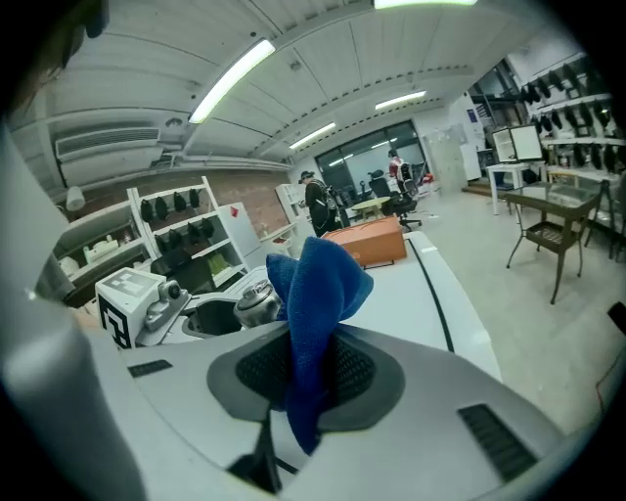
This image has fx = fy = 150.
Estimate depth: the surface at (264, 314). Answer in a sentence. The depth is 0.14 meters.
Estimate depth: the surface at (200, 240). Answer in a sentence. The depth is 1.50 meters.
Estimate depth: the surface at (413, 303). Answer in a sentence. The depth is 0.20 meters.
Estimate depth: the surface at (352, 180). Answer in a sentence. The depth is 4.42 meters.
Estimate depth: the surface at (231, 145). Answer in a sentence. The depth is 2.59 meters.
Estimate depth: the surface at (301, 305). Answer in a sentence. The depth is 0.08 meters.
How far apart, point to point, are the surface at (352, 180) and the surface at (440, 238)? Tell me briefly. Just about 3.44 meters.
